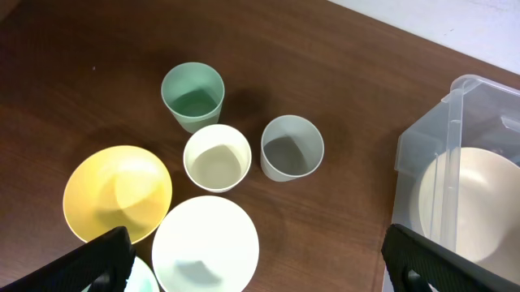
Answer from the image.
Vector, fingertips to the cup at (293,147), camera axes x right, y down, z forward, m. (0.049, -0.033, 0.292)
